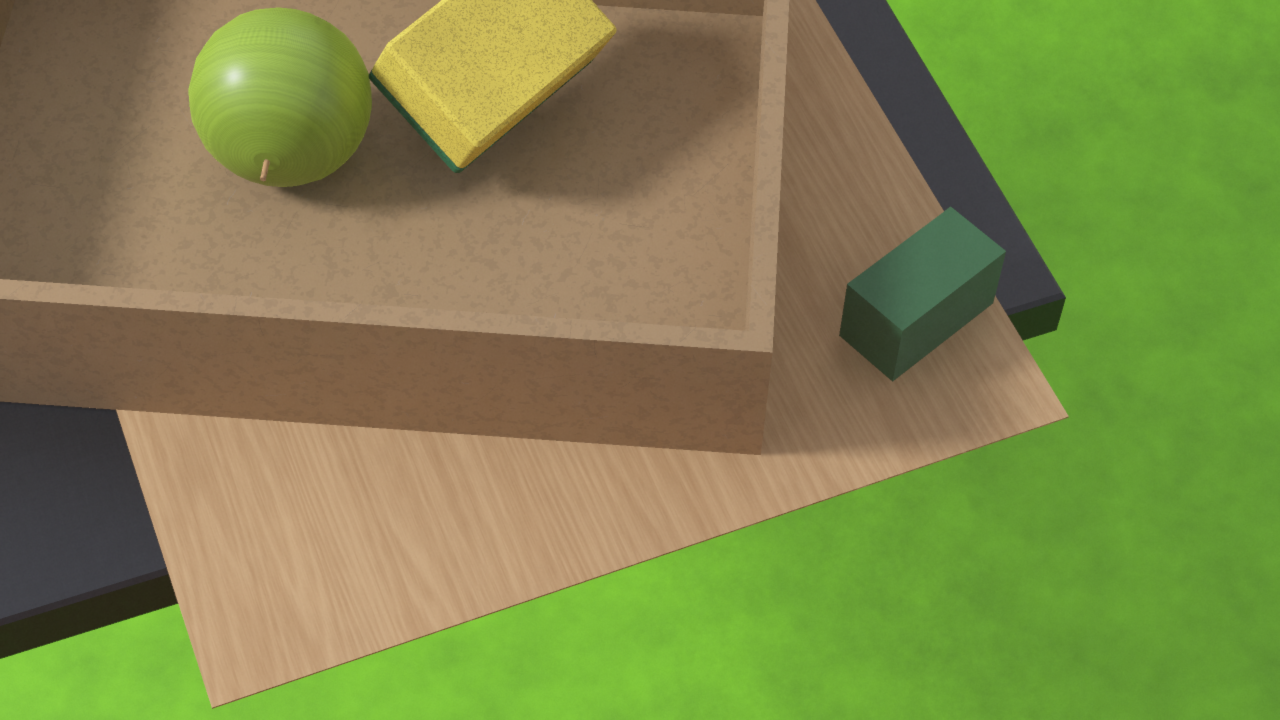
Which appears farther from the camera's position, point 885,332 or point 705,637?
point 705,637

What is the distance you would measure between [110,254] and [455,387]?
0.186 meters

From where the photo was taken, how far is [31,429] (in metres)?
0.950

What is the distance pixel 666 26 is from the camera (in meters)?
1.085

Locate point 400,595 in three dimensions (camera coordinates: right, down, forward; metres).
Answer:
(-0.096, 0.095, 0.906)

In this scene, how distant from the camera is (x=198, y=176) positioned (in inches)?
40.39

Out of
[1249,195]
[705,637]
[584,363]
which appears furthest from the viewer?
[1249,195]

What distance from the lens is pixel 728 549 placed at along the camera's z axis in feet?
6.577

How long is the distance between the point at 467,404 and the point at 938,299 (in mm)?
203

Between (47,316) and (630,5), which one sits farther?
(630,5)

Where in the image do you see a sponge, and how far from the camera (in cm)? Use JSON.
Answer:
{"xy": [485, 67], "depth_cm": 98.3}

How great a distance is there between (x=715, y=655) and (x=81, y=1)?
39.95 inches

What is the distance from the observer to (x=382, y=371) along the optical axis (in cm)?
91.7

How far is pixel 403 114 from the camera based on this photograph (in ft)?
3.285

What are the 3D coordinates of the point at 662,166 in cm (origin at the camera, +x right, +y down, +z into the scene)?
(1.0, -8.9, 103.4)

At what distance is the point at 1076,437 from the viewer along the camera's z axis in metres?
2.080

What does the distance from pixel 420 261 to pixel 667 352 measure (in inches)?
6.24

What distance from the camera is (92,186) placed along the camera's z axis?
102.1 cm
